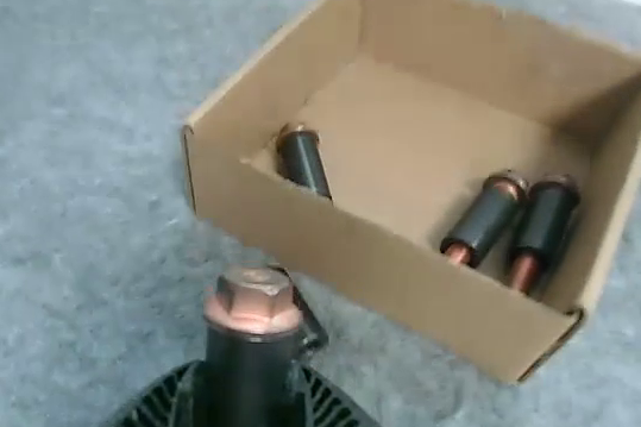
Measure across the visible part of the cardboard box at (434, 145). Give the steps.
Real size ≈ 15.1 cm
Opposite edges: (259, 52), (617, 242)
Apparent size = √((617 - 259)² + (242 - 52)²) = 405 px
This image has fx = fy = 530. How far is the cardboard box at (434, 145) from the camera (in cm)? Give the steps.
Distance = focal length · real size / apparent size = 530 · 15.1 / 405 = 19.8 cm
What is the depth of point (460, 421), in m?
0.19
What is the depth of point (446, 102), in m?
0.29
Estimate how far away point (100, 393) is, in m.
0.19
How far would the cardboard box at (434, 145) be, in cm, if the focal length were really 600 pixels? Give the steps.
Distance = focal length · real size / apparent size = 600 · 15.1 / 405 = 22.4 cm
